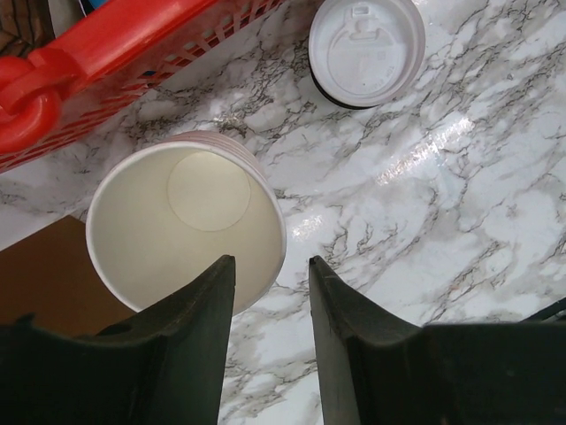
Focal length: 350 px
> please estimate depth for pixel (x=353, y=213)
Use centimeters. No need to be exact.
37 centimeters
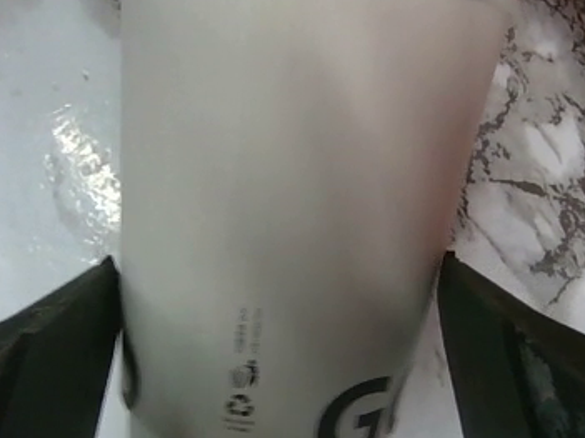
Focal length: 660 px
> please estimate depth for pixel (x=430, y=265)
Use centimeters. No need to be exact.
14 centimeters
